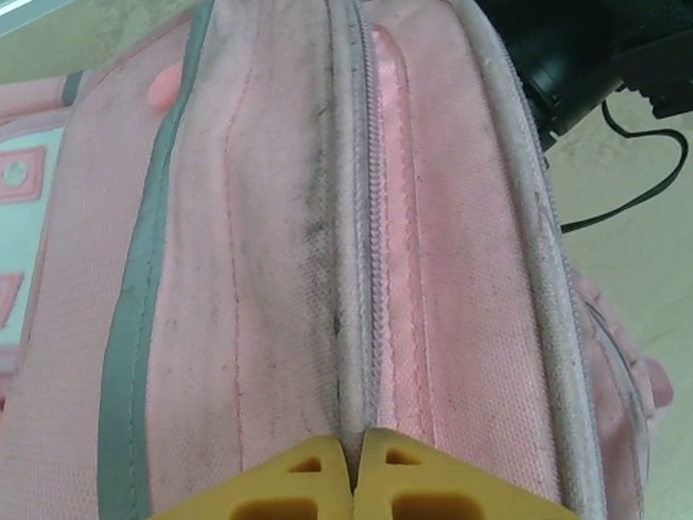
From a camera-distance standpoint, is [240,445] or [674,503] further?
[674,503]

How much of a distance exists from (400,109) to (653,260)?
1.006 ft

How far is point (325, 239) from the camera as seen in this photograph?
11.2 cm

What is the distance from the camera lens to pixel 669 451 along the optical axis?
32.6 centimetres

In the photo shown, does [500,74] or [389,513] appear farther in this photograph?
[500,74]

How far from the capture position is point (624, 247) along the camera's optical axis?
377 millimetres

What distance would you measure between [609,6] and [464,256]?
106 millimetres

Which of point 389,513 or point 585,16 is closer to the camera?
point 389,513

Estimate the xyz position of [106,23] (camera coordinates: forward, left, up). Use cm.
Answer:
(42.4, 18.4, 18.0)

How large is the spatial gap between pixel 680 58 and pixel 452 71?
0.077m

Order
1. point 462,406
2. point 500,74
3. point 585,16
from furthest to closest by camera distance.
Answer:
point 585,16, point 500,74, point 462,406

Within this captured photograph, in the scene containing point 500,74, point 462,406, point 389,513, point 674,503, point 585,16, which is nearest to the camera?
point 389,513

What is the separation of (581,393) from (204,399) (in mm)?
78

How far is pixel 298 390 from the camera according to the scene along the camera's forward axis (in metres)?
0.109

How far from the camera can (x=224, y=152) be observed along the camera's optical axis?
0.478 feet

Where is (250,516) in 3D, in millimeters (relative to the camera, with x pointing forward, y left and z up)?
(72, 12, -33)

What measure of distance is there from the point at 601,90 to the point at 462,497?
172 millimetres

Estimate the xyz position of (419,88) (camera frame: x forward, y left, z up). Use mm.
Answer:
(138, -18, 42)

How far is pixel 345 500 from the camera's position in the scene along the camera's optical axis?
0.229 feet

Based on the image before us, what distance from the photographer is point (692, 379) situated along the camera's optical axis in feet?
1.129

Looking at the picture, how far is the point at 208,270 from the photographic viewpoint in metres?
0.136

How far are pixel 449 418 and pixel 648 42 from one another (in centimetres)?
12.9

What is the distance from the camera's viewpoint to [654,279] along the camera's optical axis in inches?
14.52
